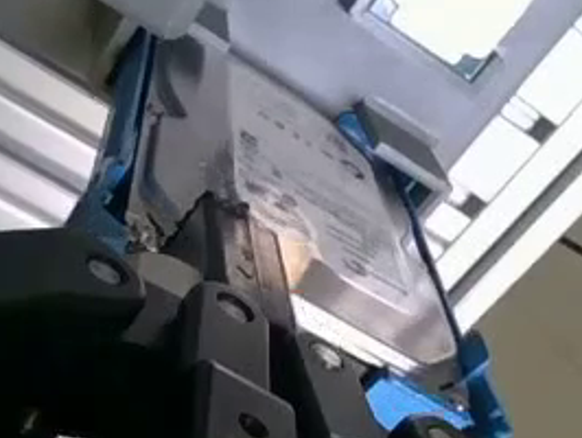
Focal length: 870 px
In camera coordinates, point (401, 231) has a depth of 11.0in.
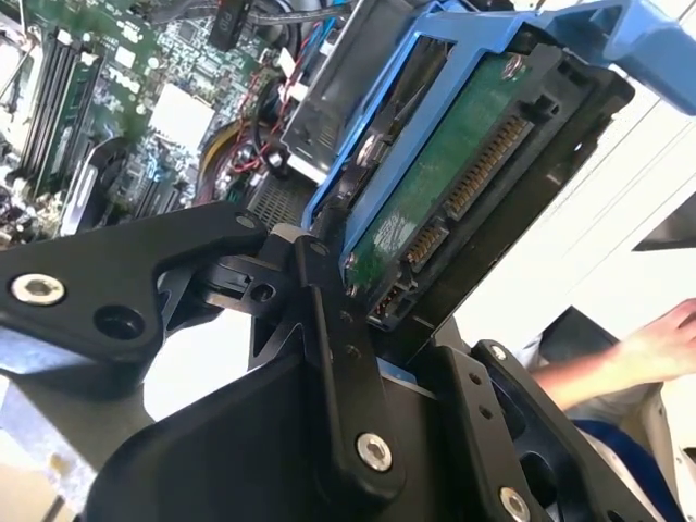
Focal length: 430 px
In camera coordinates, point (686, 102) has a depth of 3.0in.
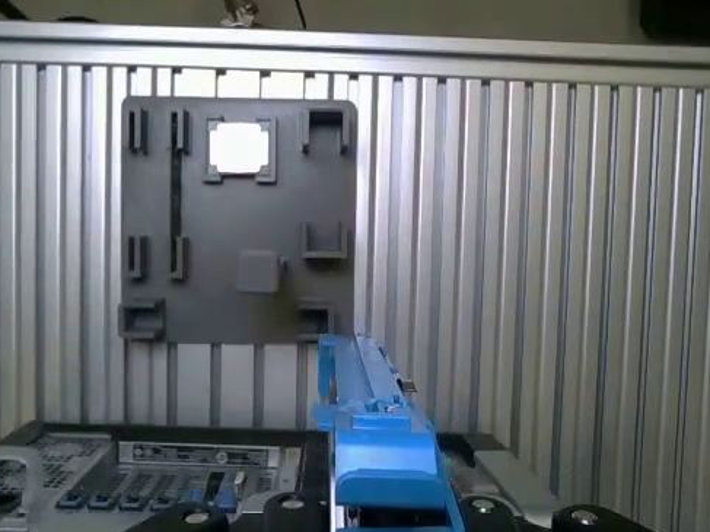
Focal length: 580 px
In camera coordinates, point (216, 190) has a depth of 19.8in.
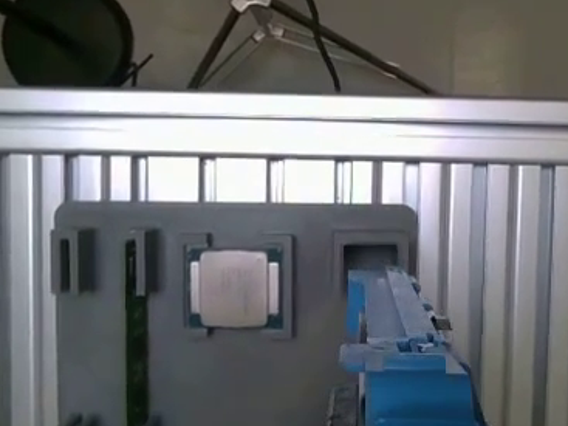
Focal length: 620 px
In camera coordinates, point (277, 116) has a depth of 14.1in.
